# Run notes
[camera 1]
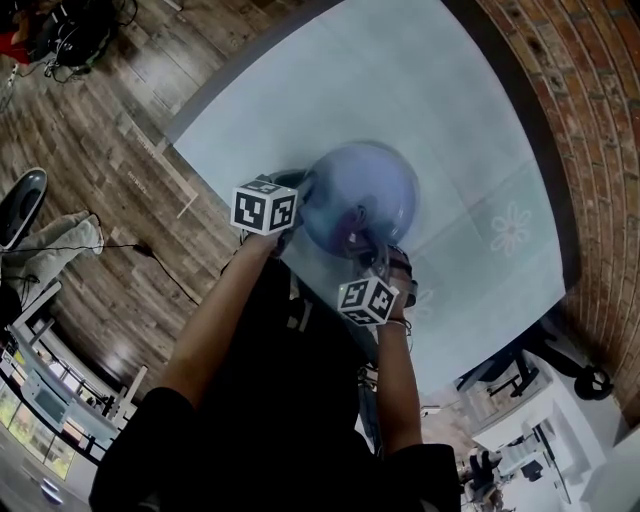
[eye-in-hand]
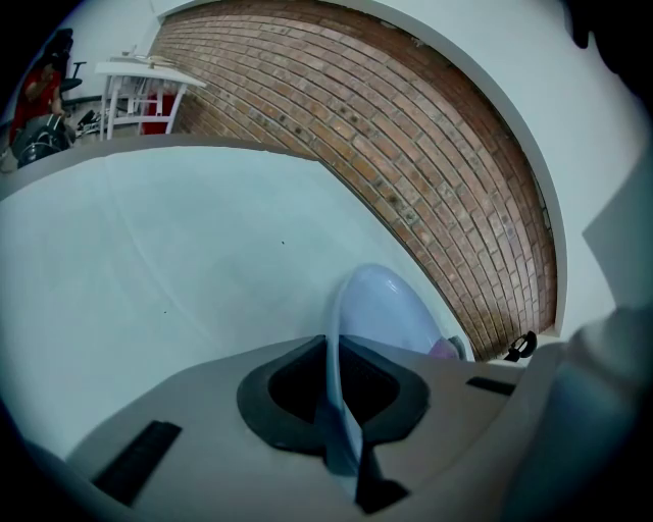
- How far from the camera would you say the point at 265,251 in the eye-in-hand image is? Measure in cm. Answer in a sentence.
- The z-distance from the camera to the point at 265,251 in the eye-in-hand image is 13.4cm.
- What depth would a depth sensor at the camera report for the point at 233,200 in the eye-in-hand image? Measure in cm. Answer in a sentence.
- The point at 233,200 in the eye-in-hand image has a depth from the camera of 13.9cm.
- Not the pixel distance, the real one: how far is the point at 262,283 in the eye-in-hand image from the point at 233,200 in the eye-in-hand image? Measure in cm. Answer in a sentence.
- The distance separating the point at 262,283 in the eye-in-hand image and the point at 233,200 in the eye-in-hand image is roughly 9.6cm.
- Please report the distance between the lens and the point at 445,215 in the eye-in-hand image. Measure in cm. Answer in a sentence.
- Along the camera's viewing axis, the point at 445,215 in the eye-in-hand image is 51.7cm out.
